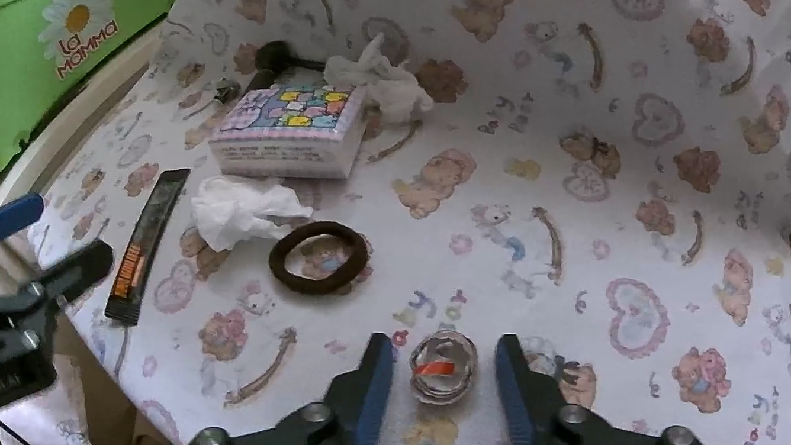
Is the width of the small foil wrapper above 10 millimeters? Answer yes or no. yes
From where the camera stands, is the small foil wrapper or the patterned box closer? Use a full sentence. Between the small foil wrapper and the patterned box, the one closer to the camera is the small foil wrapper.
